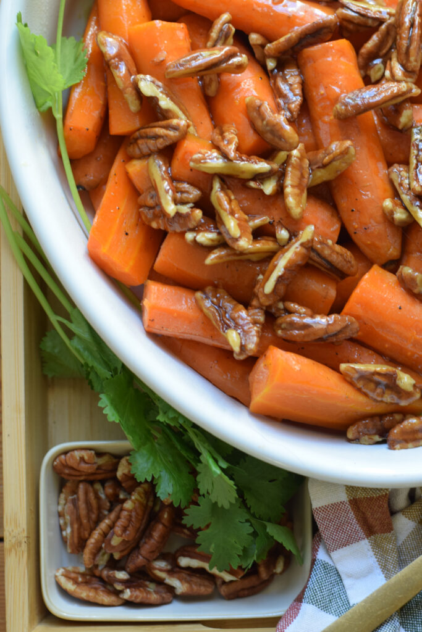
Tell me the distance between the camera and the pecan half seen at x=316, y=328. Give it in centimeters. Approx. 36 cm
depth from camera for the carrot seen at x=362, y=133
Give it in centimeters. Approx. 37 cm
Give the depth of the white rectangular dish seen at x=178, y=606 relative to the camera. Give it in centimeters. Approx. 42 cm
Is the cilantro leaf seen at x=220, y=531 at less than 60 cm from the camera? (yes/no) Yes
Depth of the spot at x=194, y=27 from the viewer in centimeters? Approx. 38 cm
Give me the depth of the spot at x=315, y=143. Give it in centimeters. Approx. 38 cm
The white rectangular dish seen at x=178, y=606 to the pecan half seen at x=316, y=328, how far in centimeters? Approx. 15 cm
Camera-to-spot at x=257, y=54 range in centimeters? Approx. 38 cm
